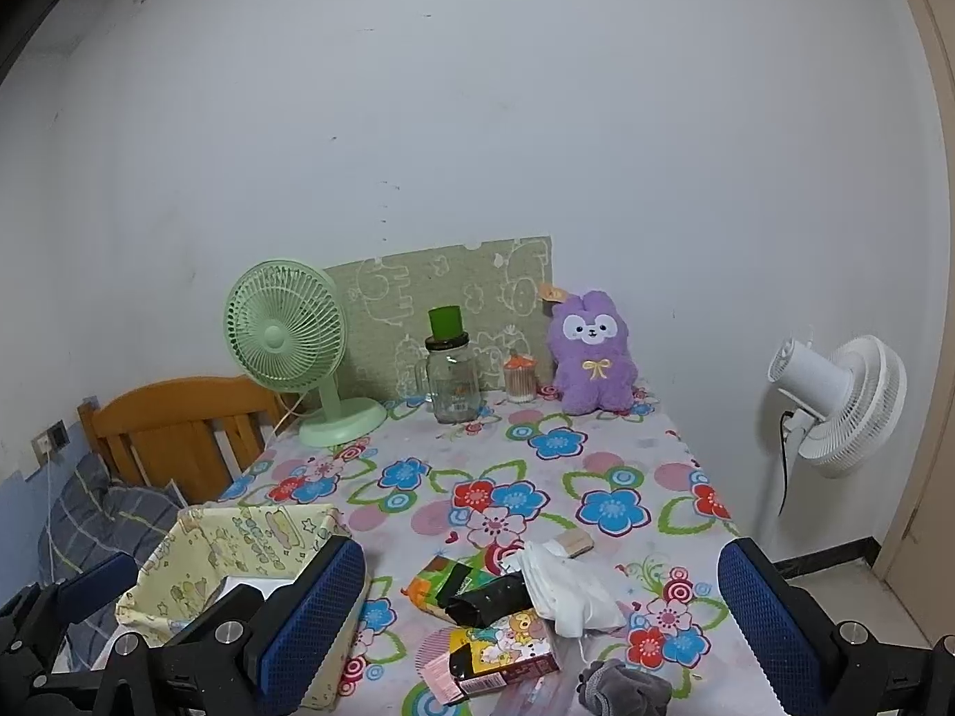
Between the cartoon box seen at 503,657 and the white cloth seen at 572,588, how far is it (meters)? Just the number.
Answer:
0.072
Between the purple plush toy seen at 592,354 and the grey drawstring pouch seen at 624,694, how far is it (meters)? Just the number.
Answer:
0.537
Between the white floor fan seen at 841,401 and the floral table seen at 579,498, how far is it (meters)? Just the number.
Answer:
0.541
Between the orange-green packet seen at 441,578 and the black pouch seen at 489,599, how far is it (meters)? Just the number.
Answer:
0.086
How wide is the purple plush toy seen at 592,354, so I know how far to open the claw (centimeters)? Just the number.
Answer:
12.7
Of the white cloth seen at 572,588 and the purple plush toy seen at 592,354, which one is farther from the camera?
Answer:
purple plush toy
